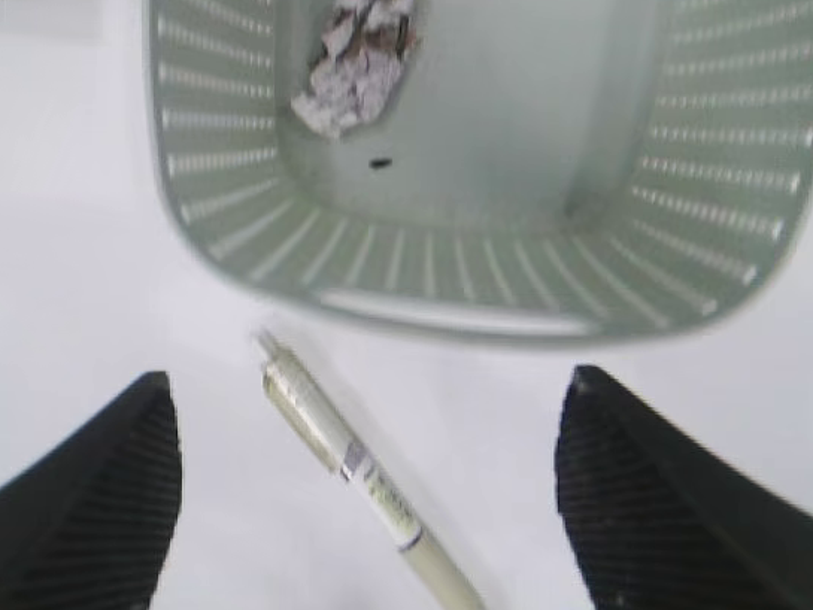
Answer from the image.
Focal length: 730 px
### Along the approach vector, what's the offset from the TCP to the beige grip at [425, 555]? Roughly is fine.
0.09 m.

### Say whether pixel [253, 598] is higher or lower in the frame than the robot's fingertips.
Lower.

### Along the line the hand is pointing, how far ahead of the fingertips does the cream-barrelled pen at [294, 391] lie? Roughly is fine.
0.11 m.

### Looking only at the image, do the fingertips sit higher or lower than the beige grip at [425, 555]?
Higher.

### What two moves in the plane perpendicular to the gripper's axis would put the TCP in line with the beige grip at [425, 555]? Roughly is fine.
0.02 m right; 0.14 m down.

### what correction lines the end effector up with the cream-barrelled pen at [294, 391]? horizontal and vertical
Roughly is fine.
0.02 m left; 0.08 m down.

